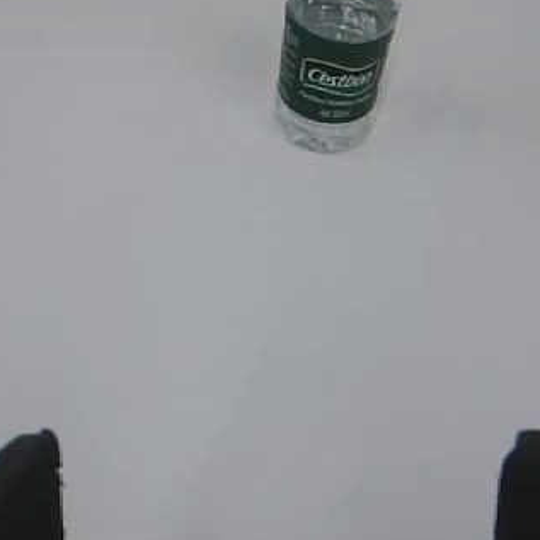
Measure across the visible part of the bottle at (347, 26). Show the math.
Actual span ≈ 5.8 cm
Edges: (284, 15), (395, 35)
Span in the image = √((395 - 284)² + (35 - 15)²) = 113 px
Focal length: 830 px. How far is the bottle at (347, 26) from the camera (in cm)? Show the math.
Depth = focal length · actual span / span in the image = 830 · 5.8 / 113 = 42.6 cm
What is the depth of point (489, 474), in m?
0.369
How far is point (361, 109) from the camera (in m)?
0.465
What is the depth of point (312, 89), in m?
0.450
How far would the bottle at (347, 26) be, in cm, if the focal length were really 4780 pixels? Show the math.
Depth = focal length · actual span / span in the image = 4780 · 5.8 / 113 = 245.3 cm
